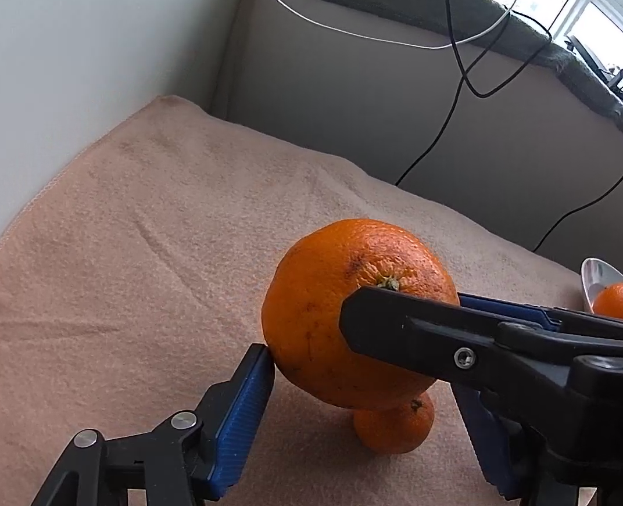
Which is closest to the camera between the spot at (x=387, y=232) and the spot at (x=216, y=161)? -> the spot at (x=387, y=232)
Which is closest to the camera between the spot at (x=83, y=192) and the spot at (x=546, y=3)? -> the spot at (x=83, y=192)
Which is closest to the camera between the spot at (x=289, y=304) and the spot at (x=544, y=280)? -> the spot at (x=289, y=304)
What depth would a depth sensor at the camera report for the spot at (x=415, y=35), in mm? -> roughly 320 mm
